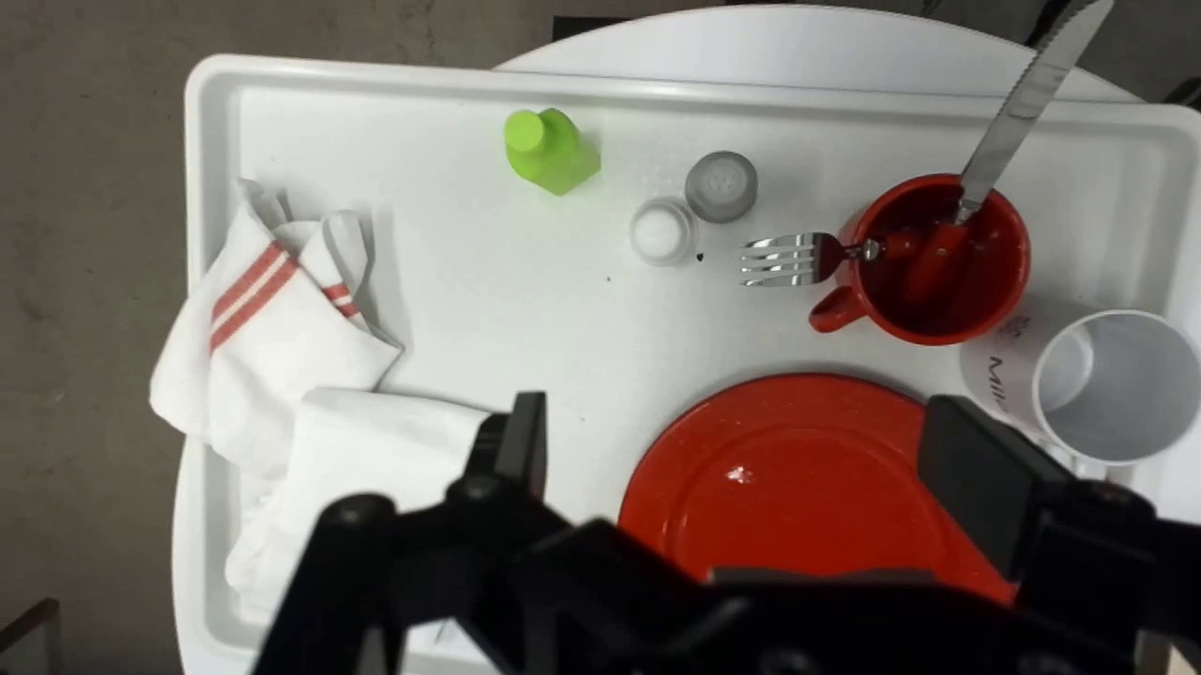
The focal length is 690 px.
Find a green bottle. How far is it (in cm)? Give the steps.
Pixel: (552, 153)
Endpoints: (518, 175), (574, 125)
Apparent span = sqrt((574 - 518)^2 + (175 - 125)^2) = 75 px
True span ≈ 4.2 cm
Depth = focal length * true span / apparent span = 690 * 4.2 / 75 = 38.6 cm
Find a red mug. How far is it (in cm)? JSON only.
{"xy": [969, 303], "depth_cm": 39.1}
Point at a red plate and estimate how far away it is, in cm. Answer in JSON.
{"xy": [777, 486], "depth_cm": 46.6}
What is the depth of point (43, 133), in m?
1.369
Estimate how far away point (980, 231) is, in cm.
37.8
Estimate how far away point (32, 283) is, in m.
1.405
